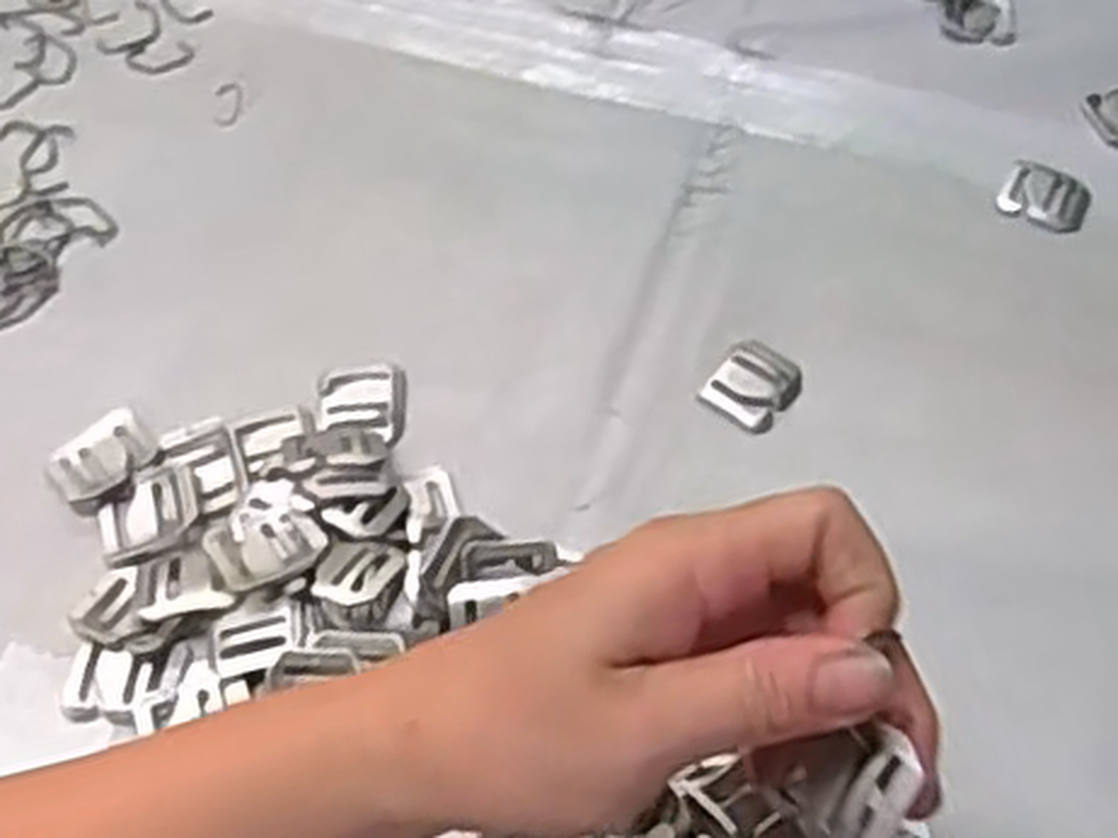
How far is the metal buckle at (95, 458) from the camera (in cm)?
49.0
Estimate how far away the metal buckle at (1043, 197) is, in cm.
58.8
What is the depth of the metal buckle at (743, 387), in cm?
52.2
